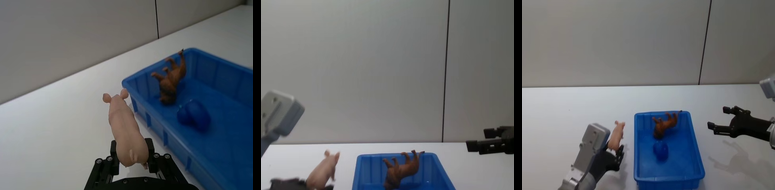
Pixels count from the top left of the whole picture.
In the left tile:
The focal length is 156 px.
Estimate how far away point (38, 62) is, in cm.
41.5
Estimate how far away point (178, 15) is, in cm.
55.8
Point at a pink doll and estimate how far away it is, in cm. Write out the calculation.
Location: (126, 131)
Opposite edges: (112, 134), (139, 127)
Size in pixels = √((139 − 112)² + (134 − 127)²) = 28 px
True size ≈ 2.7 cm
Depth = focal length × true size / size in pixels = 156 × 2.7 / 28 = 15.0 cm
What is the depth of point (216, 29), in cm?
54.1
